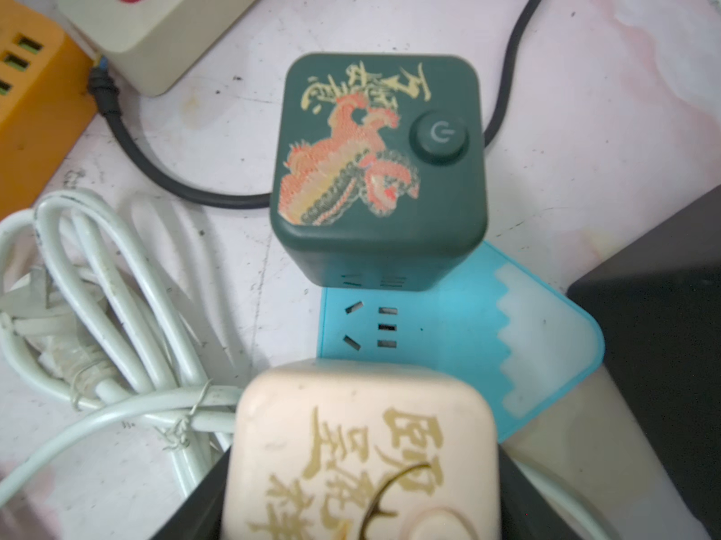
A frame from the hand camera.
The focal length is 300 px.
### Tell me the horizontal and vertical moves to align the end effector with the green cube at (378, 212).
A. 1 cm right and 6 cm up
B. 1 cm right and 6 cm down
A

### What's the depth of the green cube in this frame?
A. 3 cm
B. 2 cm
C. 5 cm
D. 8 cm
D

